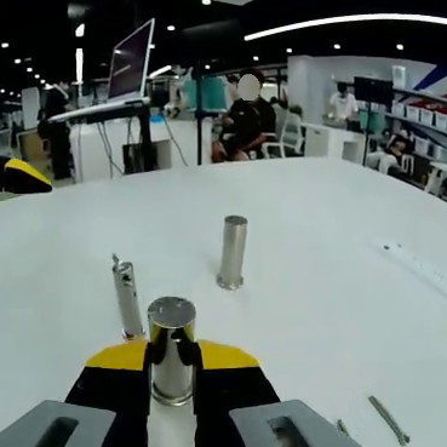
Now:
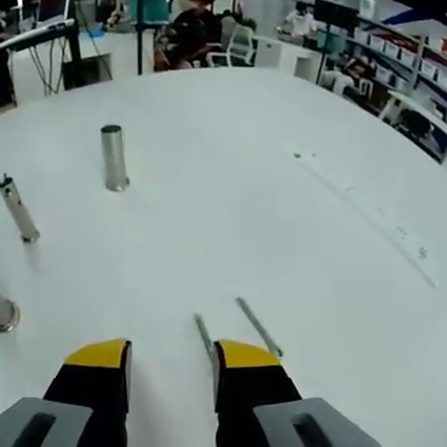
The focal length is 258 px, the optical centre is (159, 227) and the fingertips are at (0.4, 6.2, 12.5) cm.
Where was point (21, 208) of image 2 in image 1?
[134, 301]
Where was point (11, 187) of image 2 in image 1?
[129, 274]
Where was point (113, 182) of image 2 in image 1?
[227, 279]
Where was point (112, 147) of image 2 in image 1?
[234, 240]
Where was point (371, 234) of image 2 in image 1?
out of view
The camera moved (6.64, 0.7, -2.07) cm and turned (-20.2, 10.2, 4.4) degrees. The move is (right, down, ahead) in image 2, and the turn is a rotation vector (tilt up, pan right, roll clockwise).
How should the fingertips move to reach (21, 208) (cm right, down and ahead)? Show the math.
Match in image 1: (134, 301)
Lens distortion: too large to triangulate
Estimated depth ≈ 18.5 cm
Right of the camera ≈ -11.1 cm
Down from the camera ≈ -1.5 cm
From the fingertips = (right, down, depth) - fingertips = (-11.1, -1.5, 18.5) - (0.4, 6.2, 12.5) = (-11.5, -7.7, 6.0) cm
Is that point where the fingertips would close? no
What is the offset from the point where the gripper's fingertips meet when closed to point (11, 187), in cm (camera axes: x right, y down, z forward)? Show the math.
Match in image 1: (129, 274)
Lens distortion: too large to triangulate
Estimated depth ≈ 16.8 cm
Right of the camera ≈ -11.1 cm
Down from the camera ≈ -3.0 cm
From the fingertips = (right, down, depth) - fingertips = (-11.1, -3.0, 16.8) - (0.4, 6.2, 12.5) = (-11.5, -9.2, 4.3) cm
Is that point where the fingertips would close? no
